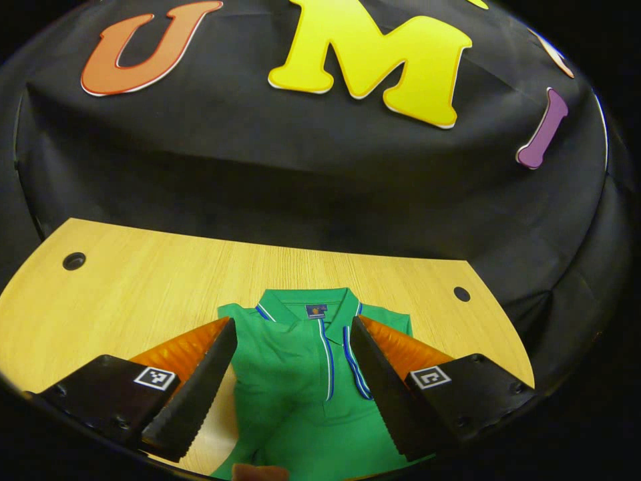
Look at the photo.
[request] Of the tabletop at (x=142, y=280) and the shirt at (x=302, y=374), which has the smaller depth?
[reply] shirt
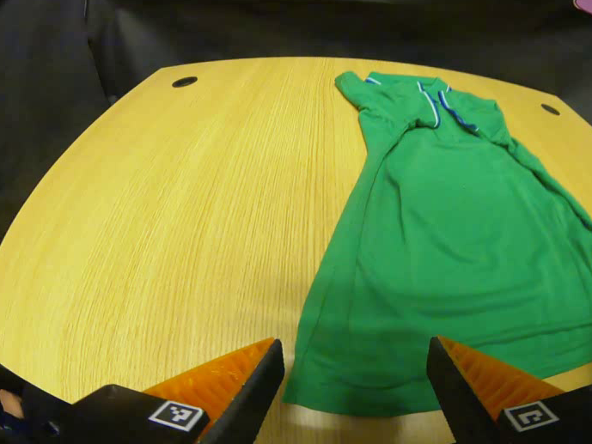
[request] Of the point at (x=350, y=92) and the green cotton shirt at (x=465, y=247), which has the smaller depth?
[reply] green cotton shirt at (x=465, y=247)
